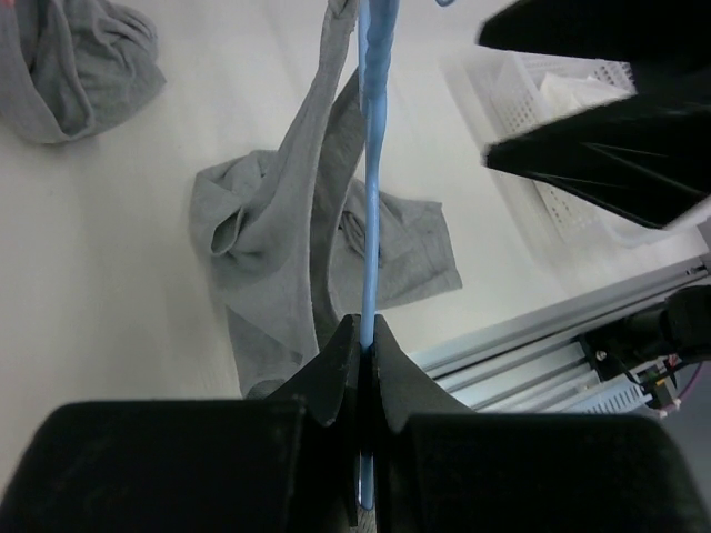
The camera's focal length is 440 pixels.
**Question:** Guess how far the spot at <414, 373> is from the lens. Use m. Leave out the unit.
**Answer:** 0.092

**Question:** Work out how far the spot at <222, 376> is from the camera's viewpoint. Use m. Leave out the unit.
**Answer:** 0.436

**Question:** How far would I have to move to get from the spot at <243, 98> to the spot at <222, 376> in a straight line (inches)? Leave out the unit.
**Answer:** 13.5

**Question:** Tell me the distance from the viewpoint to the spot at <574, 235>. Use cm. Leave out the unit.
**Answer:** 65.9

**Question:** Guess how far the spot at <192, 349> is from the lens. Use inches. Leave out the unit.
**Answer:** 17.1

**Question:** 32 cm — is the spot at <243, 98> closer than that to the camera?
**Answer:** no

